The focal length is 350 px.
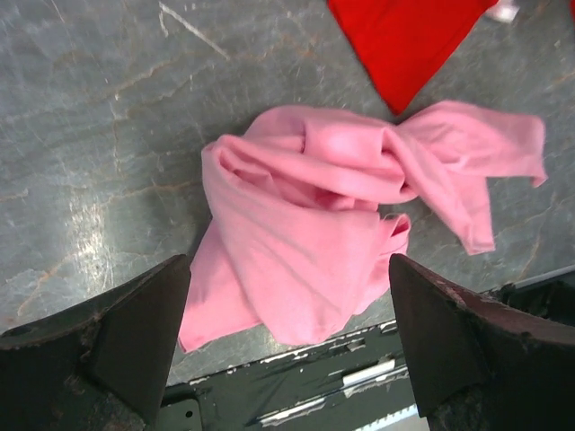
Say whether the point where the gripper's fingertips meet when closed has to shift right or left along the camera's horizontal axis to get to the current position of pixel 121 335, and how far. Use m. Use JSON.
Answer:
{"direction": "left", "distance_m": 0.041}

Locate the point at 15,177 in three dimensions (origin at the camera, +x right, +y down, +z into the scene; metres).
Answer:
(-0.211, -0.029, 0.264)

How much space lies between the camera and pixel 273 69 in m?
0.333

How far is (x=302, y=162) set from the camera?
0.247 meters

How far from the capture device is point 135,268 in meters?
0.300

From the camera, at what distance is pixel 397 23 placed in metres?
0.375

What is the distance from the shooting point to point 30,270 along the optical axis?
0.272 meters

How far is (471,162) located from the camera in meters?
0.349

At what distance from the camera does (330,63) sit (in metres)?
0.354

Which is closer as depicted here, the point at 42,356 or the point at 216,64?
the point at 42,356

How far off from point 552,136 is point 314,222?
1.420 ft

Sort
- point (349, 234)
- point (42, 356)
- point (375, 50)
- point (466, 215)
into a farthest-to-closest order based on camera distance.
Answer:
point (375, 50), point (466, 215), point (349, 234), point (42, 356)

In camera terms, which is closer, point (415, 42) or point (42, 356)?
point (42, 356)

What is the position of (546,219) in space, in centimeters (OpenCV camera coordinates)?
(36.8, 0.7, 50.2)

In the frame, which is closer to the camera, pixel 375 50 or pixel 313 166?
pixel 313 166

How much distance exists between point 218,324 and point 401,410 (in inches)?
10.36

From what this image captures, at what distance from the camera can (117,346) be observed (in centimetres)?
8.6

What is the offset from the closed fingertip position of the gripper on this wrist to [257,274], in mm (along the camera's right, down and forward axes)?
(-27, 30, 140)

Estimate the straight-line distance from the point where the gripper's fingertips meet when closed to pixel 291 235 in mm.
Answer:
123

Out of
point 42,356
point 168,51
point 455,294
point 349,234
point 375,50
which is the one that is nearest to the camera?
point 42,356

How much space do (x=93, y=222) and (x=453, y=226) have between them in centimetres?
32.6

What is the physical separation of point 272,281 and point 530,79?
450 millimetres

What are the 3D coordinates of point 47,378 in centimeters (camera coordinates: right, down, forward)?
(-4.4, 2.9, 6.2)

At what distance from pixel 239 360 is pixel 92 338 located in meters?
0.290

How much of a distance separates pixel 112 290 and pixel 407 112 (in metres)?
0.370

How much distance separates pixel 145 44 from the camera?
11.41 inches

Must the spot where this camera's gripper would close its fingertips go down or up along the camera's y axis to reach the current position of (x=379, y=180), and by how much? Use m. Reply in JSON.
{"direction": "up", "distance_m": 0.047}
